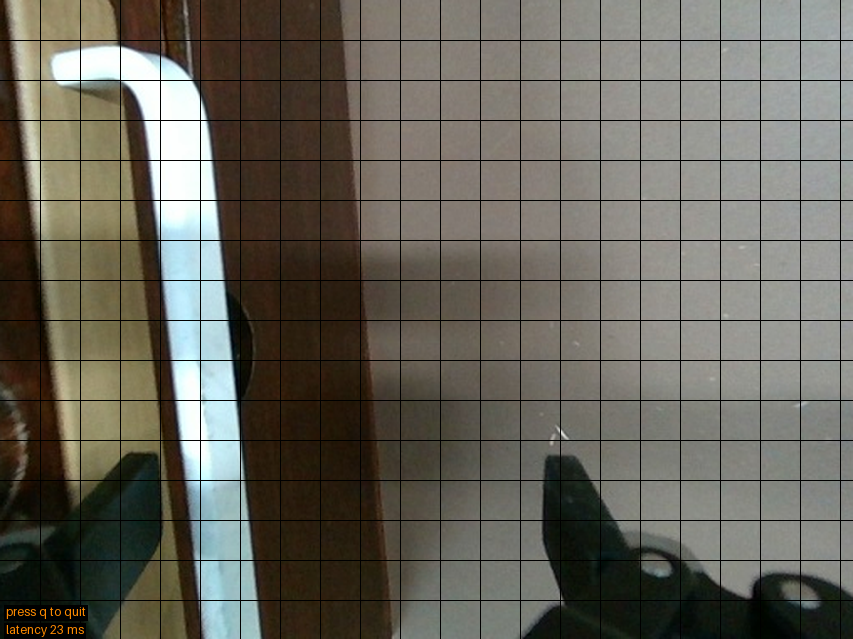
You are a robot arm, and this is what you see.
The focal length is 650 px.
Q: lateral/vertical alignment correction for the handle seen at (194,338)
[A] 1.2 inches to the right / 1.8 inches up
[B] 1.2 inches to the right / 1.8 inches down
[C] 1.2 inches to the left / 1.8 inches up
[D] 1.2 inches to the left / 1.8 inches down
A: [C]
